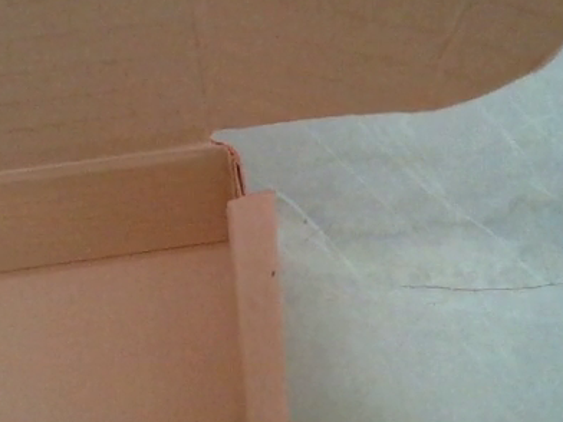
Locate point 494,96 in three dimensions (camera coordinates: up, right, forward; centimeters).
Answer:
(2.4, 4.6, 12.4)

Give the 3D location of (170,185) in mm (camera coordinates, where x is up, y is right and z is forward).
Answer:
(4, -18, 94)

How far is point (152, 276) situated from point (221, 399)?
2.8 centimetres

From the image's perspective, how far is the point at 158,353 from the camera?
109 mm

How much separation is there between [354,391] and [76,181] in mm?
66

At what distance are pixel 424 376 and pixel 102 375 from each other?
6.4 centimetres

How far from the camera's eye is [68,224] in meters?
0.099

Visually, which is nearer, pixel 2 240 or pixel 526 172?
pixel 2 240

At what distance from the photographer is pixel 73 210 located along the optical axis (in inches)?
3.78

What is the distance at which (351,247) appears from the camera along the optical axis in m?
0.117

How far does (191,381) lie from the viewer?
4.27 inches

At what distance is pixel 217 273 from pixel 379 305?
34mm

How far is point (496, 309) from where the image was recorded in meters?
0.115

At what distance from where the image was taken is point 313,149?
12.0cm

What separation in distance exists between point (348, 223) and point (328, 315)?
1.9cm

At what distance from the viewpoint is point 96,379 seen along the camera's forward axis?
0.108 metres

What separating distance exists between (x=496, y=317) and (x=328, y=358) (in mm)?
36

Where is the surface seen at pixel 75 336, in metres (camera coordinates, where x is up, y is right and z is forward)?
(-0.025, -0.041, 0.109)

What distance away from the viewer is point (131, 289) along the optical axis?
0.112 m

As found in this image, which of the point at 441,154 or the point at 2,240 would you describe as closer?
the point at 2,240
